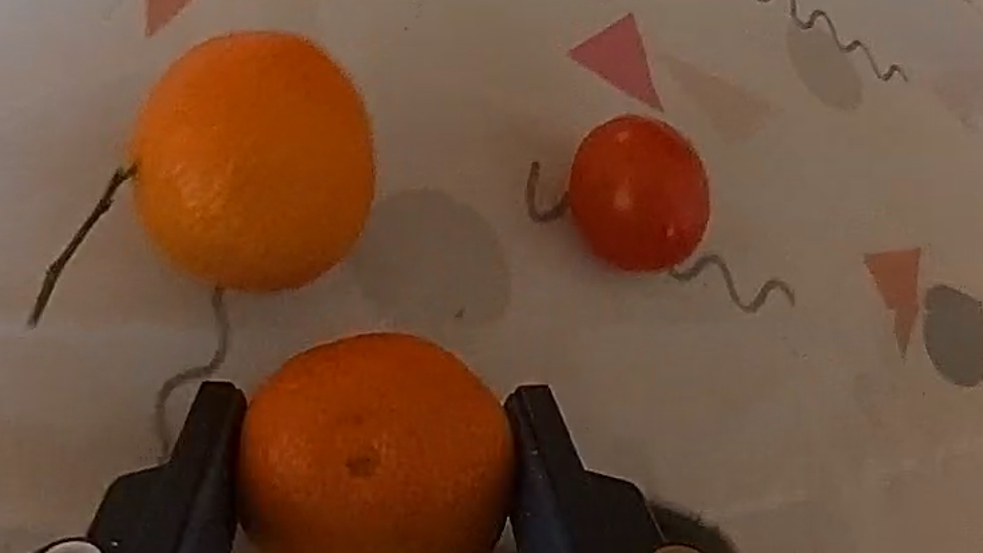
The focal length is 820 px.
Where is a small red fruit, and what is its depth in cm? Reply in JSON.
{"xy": [641, 190], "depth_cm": 14.8}
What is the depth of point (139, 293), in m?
0.131
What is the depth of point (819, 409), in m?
0.155
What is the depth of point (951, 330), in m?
0.177
